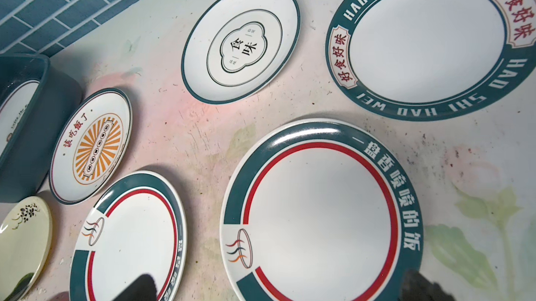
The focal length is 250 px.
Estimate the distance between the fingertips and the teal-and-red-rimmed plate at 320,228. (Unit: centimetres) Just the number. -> 15.2
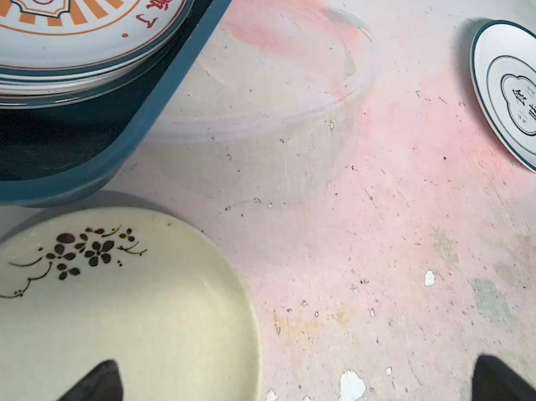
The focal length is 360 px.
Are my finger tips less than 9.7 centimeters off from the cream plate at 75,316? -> no
